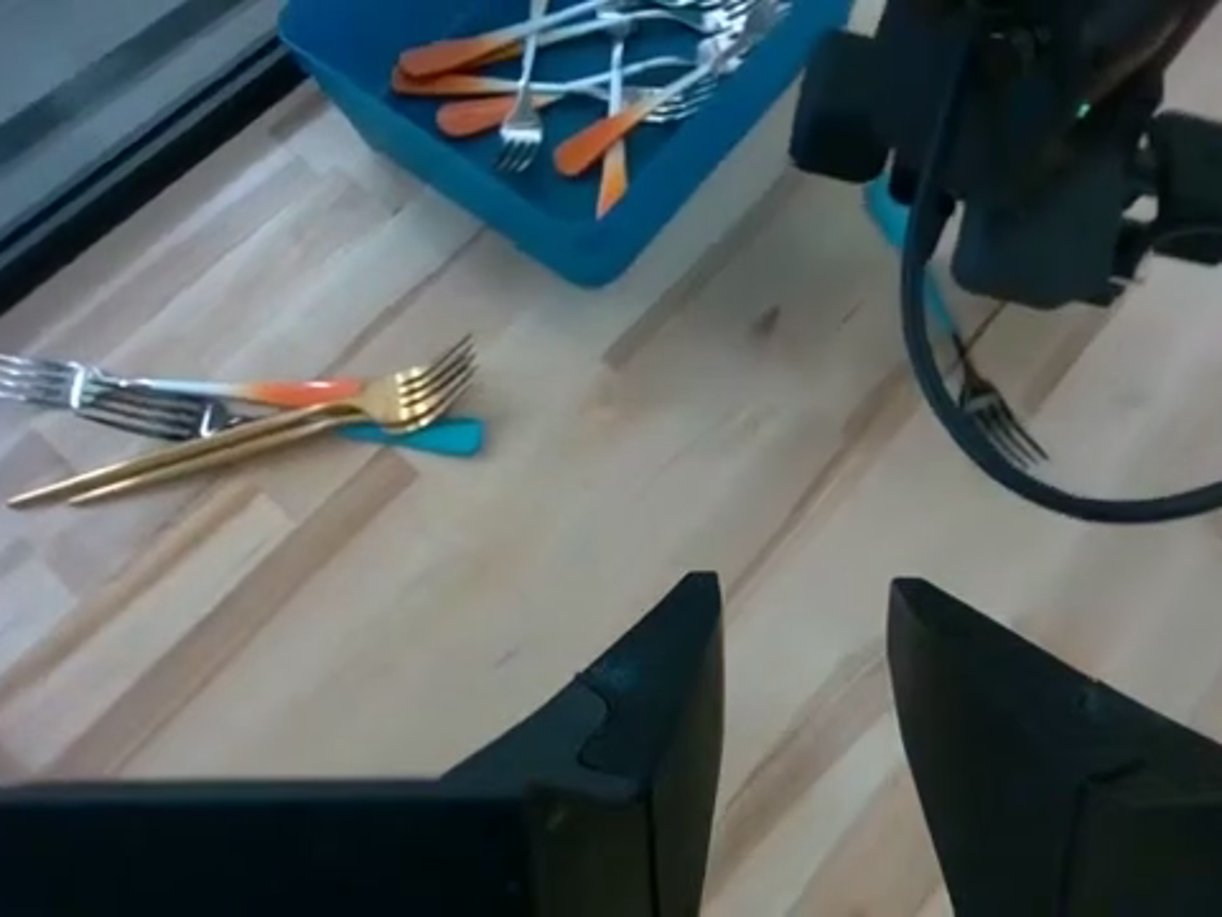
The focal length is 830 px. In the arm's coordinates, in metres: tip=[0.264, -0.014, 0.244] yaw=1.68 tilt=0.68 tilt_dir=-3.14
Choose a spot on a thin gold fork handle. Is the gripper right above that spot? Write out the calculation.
Thin gold fork handle: at (286, 419)
Where the gripper would land: (713, 702)
Offset right in the picture ~ -0.196 m
Offset up in the picture ~ 0.125 m
Picture right, in the arm's axes = (cos(yaw), sin(yaw)) = (cos(1.68), sin(1.68)) = (-0.109, 0.994)
Picture up, in the arm's axes = (-sin(yaw), cos(yaw)) = (-0.994, -0.109)
Move = offset right * picture right + offset up * picture up = -0.196 * (-0.109, 0.994) + 0.125 * (-0.994, -0.109) = (-0.103, -0.208) m
Goal = tip + move = (0.264, -0.014) + (-0.103, -0.208) = (0.161, -0.222) m
Length of the move = sqrt((-0.103)**2 + (-0.208)**2) = 0.232 m
Lined up (within 0.02 m)? 0.232 >= 0.02, so no
